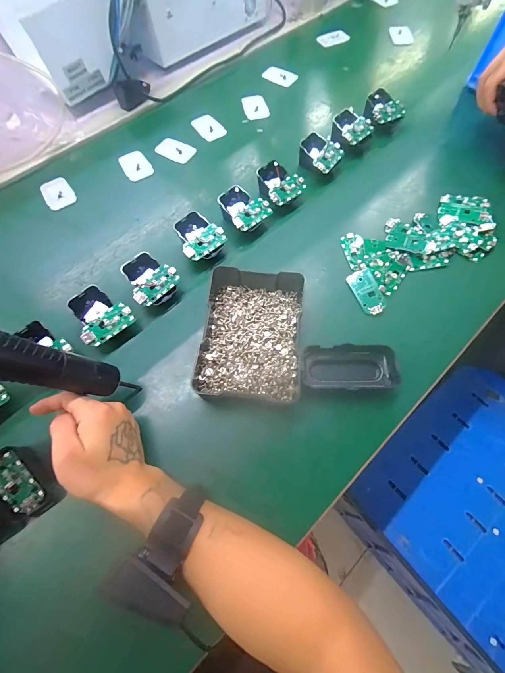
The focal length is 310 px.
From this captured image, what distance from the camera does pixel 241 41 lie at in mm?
689

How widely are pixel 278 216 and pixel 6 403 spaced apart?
0.438 metres

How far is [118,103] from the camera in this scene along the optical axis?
0.592 m

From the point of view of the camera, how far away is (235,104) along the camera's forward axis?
0.661m

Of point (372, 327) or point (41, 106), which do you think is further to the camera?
point (41, 106)

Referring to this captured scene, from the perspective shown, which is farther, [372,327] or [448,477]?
[448,477]

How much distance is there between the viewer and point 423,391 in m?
0.363

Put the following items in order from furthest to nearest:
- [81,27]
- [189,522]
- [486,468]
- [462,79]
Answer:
[486,468], [462,79], [81,27], [189,522]

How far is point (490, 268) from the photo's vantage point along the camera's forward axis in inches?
16.76

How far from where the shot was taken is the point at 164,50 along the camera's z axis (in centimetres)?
61.5

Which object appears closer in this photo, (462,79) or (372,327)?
(372,327)

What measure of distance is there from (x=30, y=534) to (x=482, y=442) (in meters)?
0.810

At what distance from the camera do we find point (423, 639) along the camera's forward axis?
2.613 ft

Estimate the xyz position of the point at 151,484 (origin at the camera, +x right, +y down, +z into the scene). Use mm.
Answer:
(-93, 137, 282)

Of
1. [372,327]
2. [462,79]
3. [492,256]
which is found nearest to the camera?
[372,327]

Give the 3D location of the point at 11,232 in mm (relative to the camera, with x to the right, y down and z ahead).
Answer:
(-377, -163, 477)

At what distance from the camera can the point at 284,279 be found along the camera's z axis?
37.8 centimetres

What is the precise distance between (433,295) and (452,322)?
0.044 meters

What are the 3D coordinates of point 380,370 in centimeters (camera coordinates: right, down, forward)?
(15.2, 4.1, 36.2)

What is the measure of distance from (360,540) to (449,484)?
0.389 meters

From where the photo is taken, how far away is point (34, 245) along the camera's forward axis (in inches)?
19.70

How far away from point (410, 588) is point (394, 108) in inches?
43.96

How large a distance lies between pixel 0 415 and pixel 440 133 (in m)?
0.805
